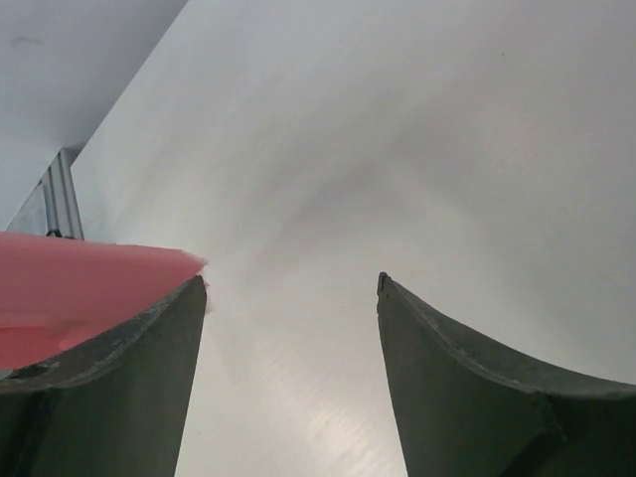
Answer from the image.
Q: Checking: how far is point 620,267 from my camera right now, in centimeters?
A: Its depth is about 19.4 cm.
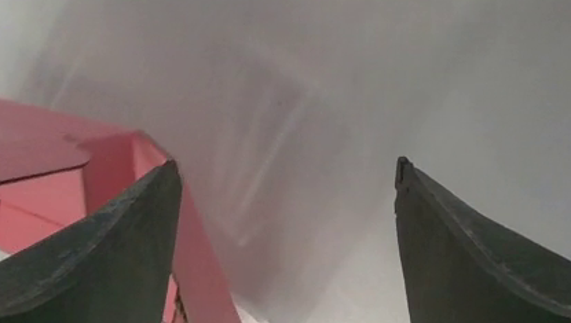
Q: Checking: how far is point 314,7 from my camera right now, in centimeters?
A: Its depth is about 23.2 cm.
